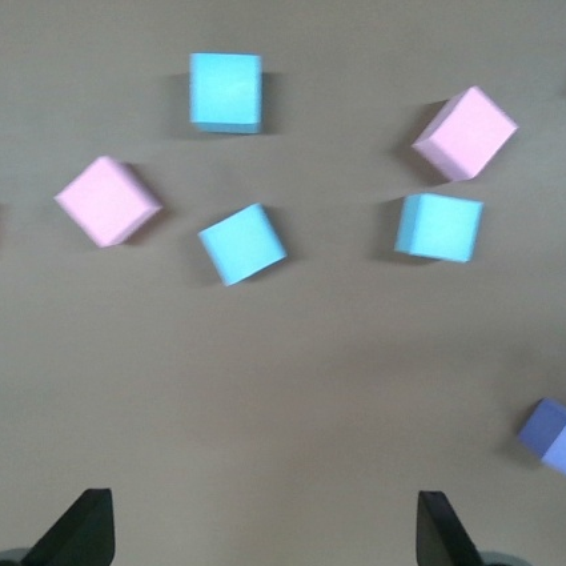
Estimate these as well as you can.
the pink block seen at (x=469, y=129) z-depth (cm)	49.6
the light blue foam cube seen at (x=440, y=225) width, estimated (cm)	7.8
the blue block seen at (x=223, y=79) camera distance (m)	0.475
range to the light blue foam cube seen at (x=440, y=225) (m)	0.513
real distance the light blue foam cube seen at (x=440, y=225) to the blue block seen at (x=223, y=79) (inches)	9.8
